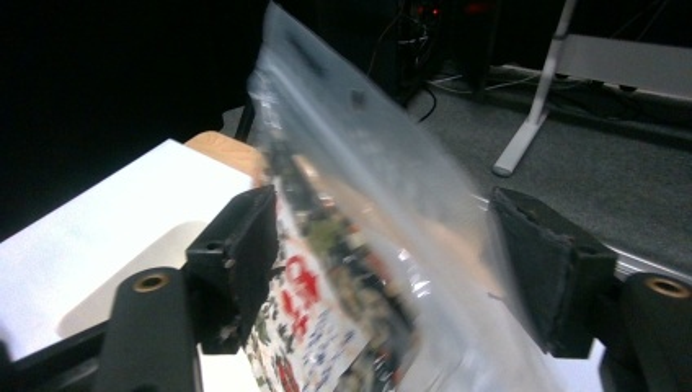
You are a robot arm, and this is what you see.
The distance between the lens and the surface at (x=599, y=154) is 1.36 m.
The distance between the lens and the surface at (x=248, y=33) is 1.35 m.
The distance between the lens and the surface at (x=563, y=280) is 0.07 m.
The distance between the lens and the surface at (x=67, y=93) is 1.00 m.
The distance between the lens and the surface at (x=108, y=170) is 1.18 m.
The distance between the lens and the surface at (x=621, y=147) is 1.38 m.
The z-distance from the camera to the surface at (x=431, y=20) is 1.69 m.
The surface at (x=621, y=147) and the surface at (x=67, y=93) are 1.91 m apart.
